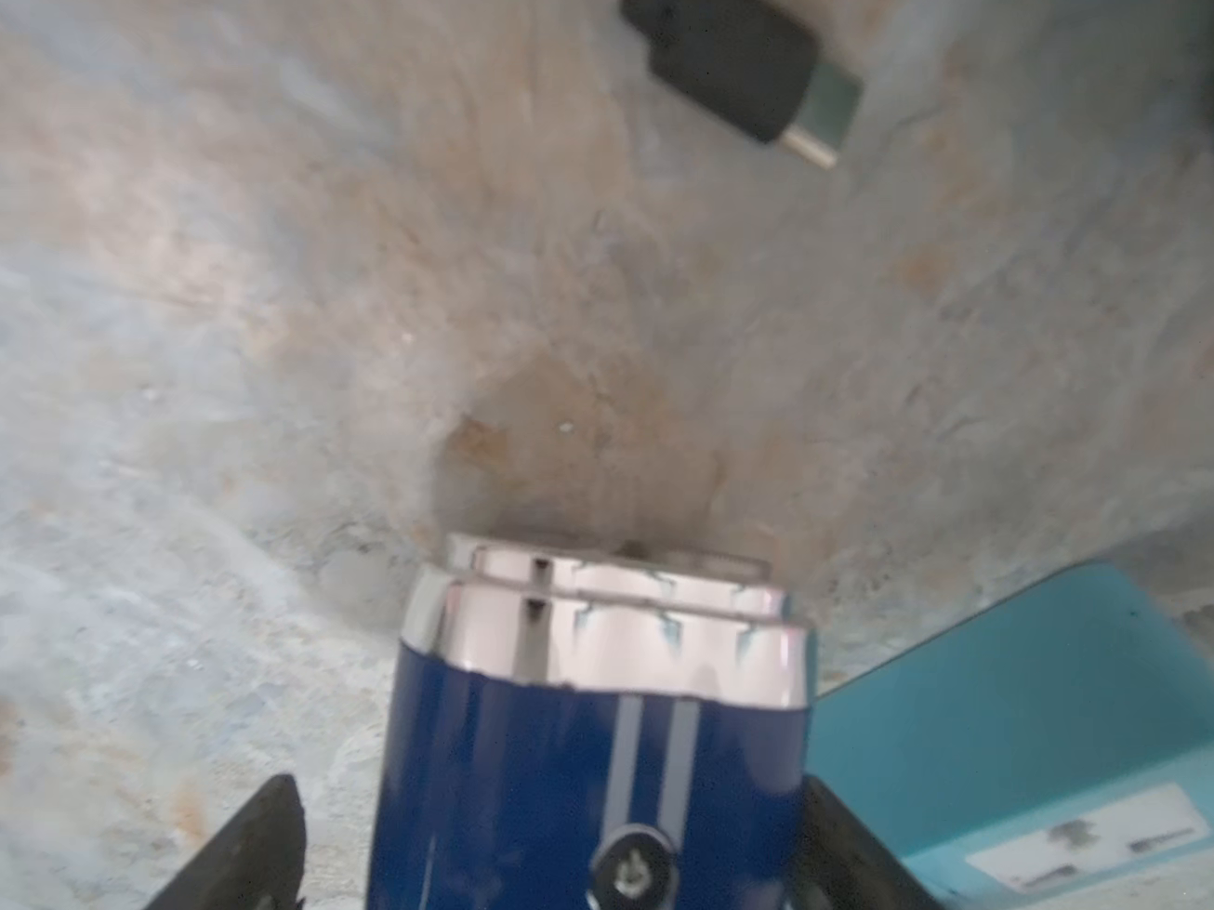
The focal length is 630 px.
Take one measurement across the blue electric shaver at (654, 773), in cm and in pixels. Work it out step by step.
Physical size ≈ 5.3 cm
Edge pixels: (384, 749), (802, 787)
Size in the image = √((802 − 384)² + (787 − 749)²) = 420 px
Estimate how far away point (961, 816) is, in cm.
10.5
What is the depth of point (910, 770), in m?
0.113
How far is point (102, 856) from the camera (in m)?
0.154
